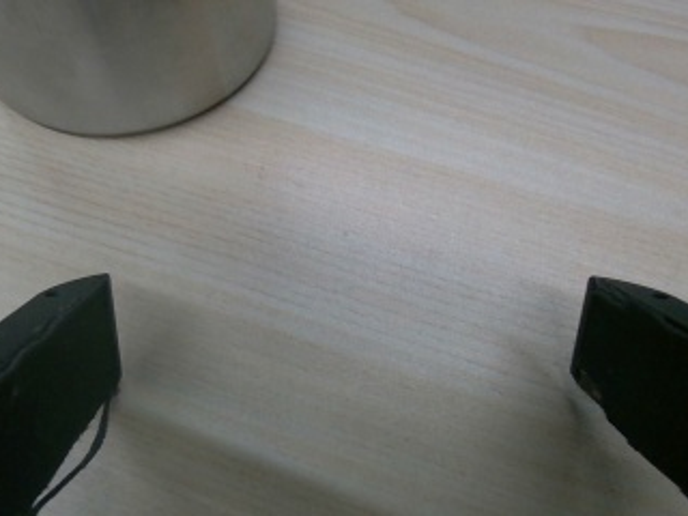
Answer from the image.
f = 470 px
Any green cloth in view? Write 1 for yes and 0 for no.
0
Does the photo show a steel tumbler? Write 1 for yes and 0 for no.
1
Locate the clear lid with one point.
not in the image
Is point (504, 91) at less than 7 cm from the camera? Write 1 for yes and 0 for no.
0
